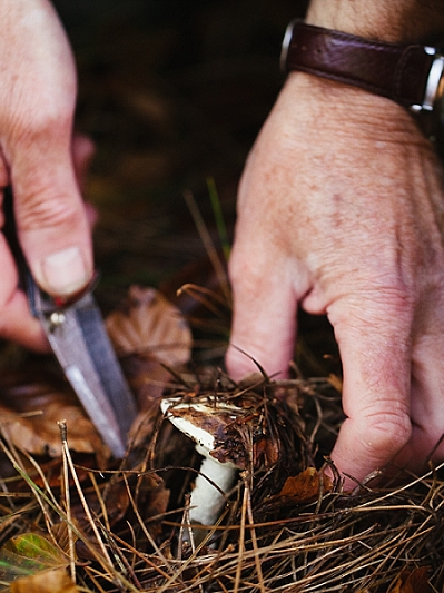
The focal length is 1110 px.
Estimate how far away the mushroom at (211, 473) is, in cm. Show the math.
Edge pixels: (206, 399), (202, 525)
Physical size ≈ 4.2 cm
Apparent size = √((206 − 202)² + (525 − 399)²) = 126 px
Distance = focal length × physical size ÷ apparent size = 1110 × 4.2 ÷ 126 = 37.0 cm
